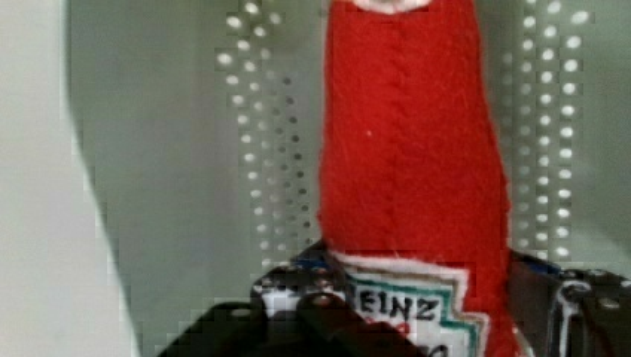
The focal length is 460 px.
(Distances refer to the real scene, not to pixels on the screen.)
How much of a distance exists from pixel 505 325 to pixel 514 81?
98mm

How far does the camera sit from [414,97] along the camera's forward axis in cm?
13.1

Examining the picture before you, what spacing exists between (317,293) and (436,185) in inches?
1.91

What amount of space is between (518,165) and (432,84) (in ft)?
0.286

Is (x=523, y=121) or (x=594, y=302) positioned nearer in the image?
(x=594, y=302)

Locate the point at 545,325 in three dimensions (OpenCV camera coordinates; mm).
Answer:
(61, 41, 126)

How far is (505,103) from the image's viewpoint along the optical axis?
7.52 inches

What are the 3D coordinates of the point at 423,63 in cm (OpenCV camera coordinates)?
(2.9, -3.1, 13.0)

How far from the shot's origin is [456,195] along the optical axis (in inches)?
5.34

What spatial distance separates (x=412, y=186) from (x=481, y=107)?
0.031 m

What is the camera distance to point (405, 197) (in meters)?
0.135

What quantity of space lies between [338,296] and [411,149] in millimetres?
47

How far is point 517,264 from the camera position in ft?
0.471

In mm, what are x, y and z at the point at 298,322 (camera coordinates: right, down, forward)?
(-6, 35, 107)

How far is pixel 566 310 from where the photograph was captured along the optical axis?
116 mm

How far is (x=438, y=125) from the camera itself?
5.20 inches

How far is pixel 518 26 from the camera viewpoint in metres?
0.183

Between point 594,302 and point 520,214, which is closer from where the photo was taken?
point 594,302

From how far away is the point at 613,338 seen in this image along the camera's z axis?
0.089 m
